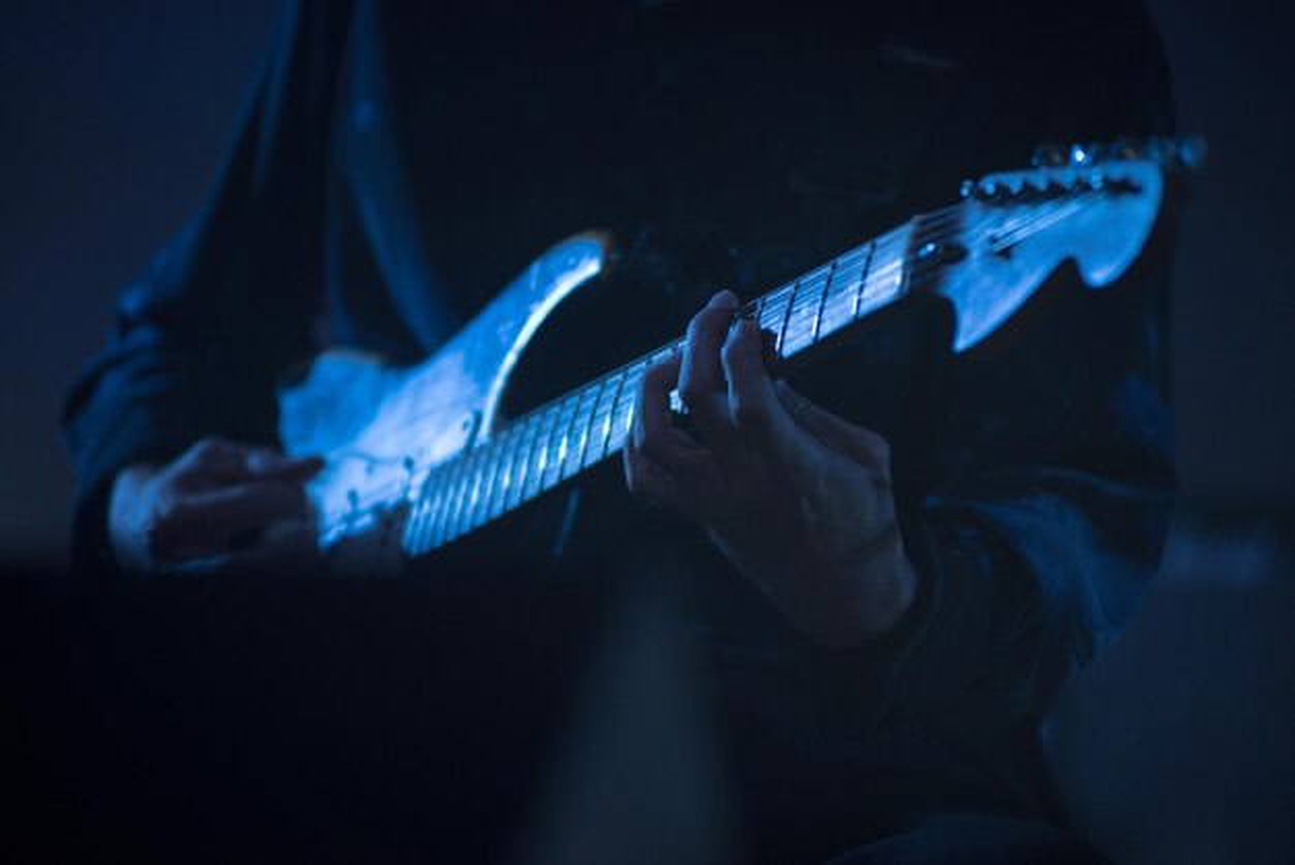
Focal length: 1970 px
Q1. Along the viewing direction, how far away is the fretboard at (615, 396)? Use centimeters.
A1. I'd say 116.8 centimeters.

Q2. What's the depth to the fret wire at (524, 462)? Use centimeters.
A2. Approximately 121.0 centimeters.

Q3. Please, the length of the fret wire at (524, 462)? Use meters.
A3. That's around 0.059 meters.

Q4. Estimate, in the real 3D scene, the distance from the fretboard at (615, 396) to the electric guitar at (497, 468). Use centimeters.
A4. It's about 10.6 centimeters.

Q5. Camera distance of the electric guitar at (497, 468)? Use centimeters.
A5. The depth is 122.9 centimeters.

